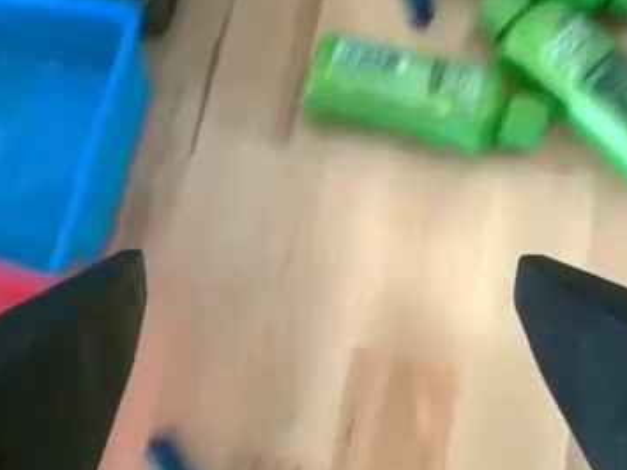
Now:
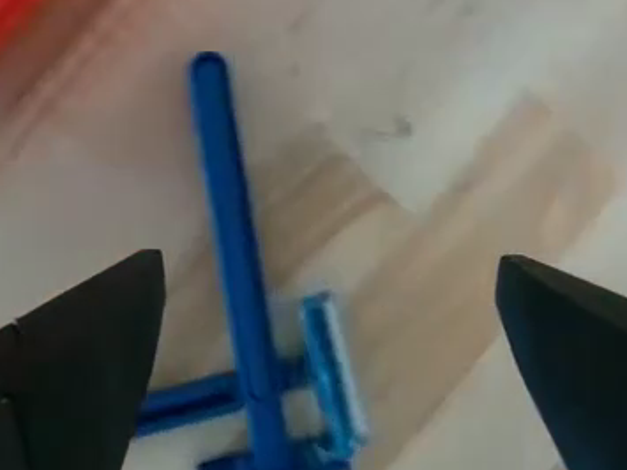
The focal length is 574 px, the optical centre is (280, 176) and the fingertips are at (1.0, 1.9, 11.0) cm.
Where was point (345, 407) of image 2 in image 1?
out of view
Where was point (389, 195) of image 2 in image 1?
[302, 465]
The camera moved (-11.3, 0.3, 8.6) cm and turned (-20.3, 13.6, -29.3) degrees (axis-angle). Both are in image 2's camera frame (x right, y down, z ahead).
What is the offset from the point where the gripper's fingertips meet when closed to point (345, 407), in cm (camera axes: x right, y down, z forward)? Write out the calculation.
Same point in image 1: out of view, so can't triangulate
Estimated depth ~ 15.1 cm
Right of the camera = (x - centre x) * depth / focal length = (345 - 280) * 15.1 / 574 = 1.7 cm
Down from the camera = (y - centre y) * depth / focal length = (407 - 176) * 15.1 / 574 = 6.1 cm
Offset = (right, down, depth) - fingertips = (1.7, 6.1, 15.1) - (1.0, 1.9, 11.0) = (0.7, 4.2, 4.1) cm
If I closed now, would that point be between the fingertips? no
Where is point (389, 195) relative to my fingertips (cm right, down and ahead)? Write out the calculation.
Same point in image 1: (302, 465)
Lens distortion: small
With the camera's turn undone = (302, 465) rotated by (20.3, -13.6, 29.3) degrees = (85, 197)
Parallax in x = 85 - 389 = -304 px
Pixels from centre = 85 - 280 = -195 px
Depth = (focal length * move right - pixels from centre * move ahead) / parallax = (574 * (-11.3) - (-195) * 8.6) / (-304) = (-6486.2 - (-1677)) / (-304) = -4809.2 / (-304) = 15.8 cm
Right of the camera = (x - centre x) * depth / focal length = (389 - 280) * 15.8 / 574 = 3.0 cm
Down from the camera = (y - centre y) * depth / focal length = (195 - 176) * 15.8 / 574 = 0.5 cm
Offset = (right, down, depth) - fingertips = (3.0, 0.5, 15.8) - (1.0, 1.9, 11.0) = (2.0, -1.4, 4.8) cm
If I closed now, would that point be between the fingertips? no
